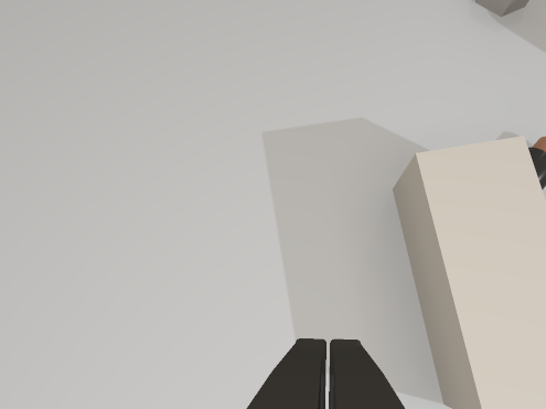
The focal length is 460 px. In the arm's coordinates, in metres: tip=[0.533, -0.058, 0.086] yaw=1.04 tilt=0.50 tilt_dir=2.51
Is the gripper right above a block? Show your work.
Block: at (494, 284)
Spot straight below the gripper: (315, 348)
Error right in the picture ≈ 0.071 m
Error up in the picture ≈ 0.028 m
Picture right, in the arm's axes = (cos(yaw), sin(yaw)) = (cos(1.04), sin(1.04)) = (0.506, 0.862)
Picture up, in the arm's axes = (-sin(yaw), cos(yaw)) = (-0.862, 0.506)
Move = error right × picture right + error up × picture up = 0.071 × (0.506, 0.862) + 0.028 × (-0.862, 0.506) = (0.012, 0.075) m
Target = tip + move = (0.533, -0.058) + (0.012, 0.075) = (0.545, 0.017) m
Distance to move = √(0.012² + 0.075²) = 0.076 m
Lined up (within 0.02 m)? 0.076 ≥ 0.02, so no
